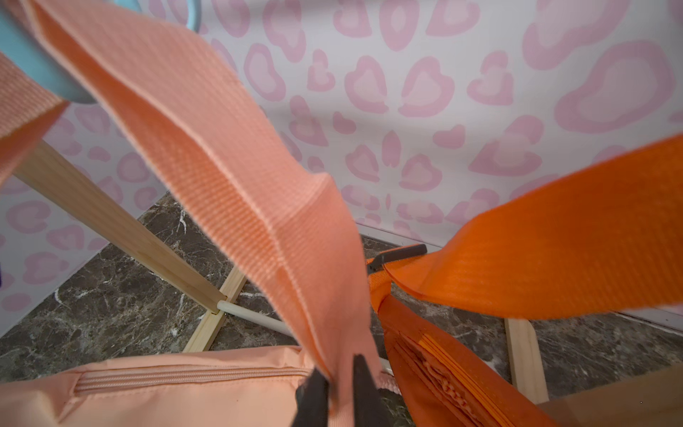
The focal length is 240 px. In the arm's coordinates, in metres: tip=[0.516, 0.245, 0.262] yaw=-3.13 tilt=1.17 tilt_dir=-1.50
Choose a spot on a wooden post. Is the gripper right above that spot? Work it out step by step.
Wooden post: at (55, 168)
Spot straight below the gripper: (370, 404)
Error right in the picture ≈ -0.225 m
Error up in the picture ≈ 0.119 m
Picture right, in the arm's axes = (cos(yaw), sin(yaw)) = (cos(-3.13), sin(-3.13)) = (-1.000, -0.012)
Picture up, in the arm's axes = (-sin(yaw), cos(yaw)) = (0.012, -1.000)
Move = error right × picture right + error up × picture up = -0.225 × (-1.000, -0.012) + 0.119 × (0.012, -1.000) = (0.226, -0.116) m
Target = tip + move = (0.516, 0.245) + (0.226, -0.116) = (0.742, 0.129) m
Length of the move = √(0.226² + (-0.116)²) = 0.254 m
Lined up (within 0.02 m)? 0.254 ≥ 0.02, so no
